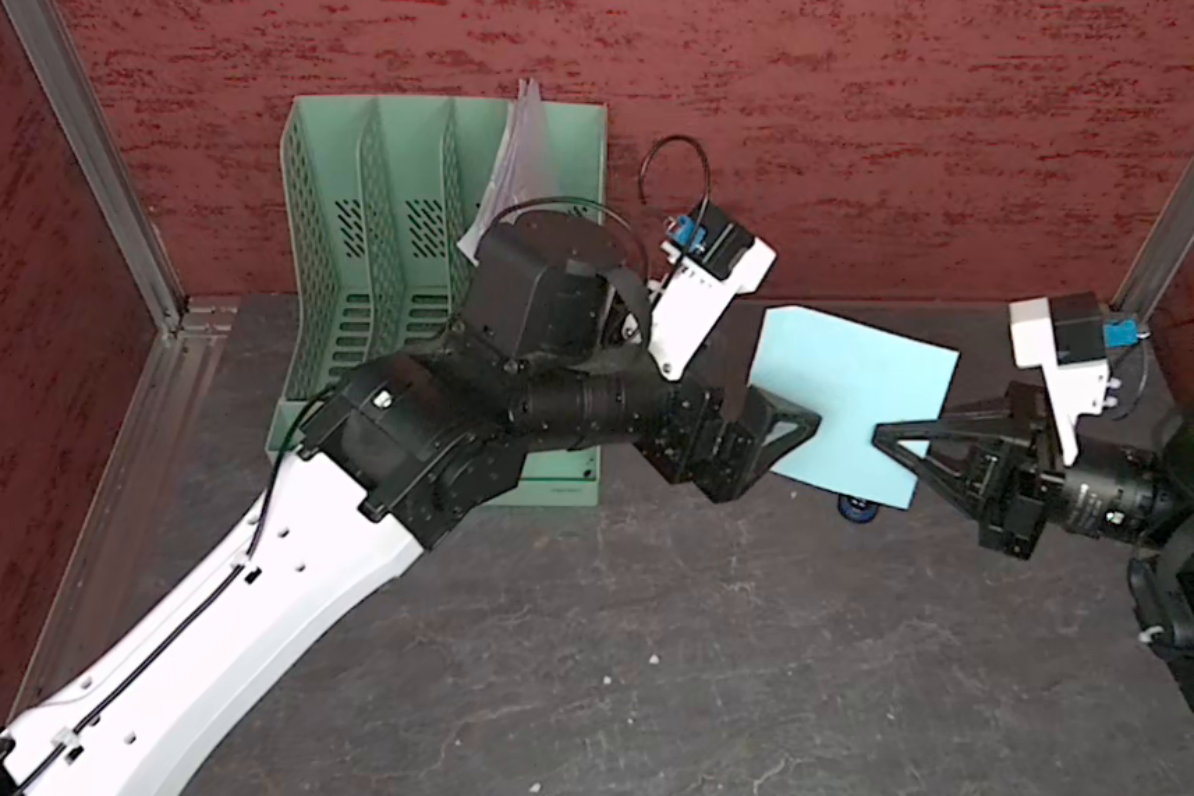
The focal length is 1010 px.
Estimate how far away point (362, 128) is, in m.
1.023
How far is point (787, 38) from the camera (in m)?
0.991
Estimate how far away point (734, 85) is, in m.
1.036
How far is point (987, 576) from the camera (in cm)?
99.9
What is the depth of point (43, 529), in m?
1.006
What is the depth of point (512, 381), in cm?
47.8
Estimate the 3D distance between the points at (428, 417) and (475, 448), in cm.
2.6
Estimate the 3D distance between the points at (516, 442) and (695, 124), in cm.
67.8
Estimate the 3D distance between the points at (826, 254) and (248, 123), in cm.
67.0
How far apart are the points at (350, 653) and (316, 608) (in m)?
0.530
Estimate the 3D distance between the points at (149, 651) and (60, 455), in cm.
71.9
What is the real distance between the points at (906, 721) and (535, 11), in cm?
74.8
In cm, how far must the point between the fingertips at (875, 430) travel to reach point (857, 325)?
7.0
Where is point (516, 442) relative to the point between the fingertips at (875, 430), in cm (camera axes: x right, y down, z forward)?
-21.1, 0.1, -14.9
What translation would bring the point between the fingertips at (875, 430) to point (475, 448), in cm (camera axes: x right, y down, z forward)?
-22.8, 0.3, -16.7
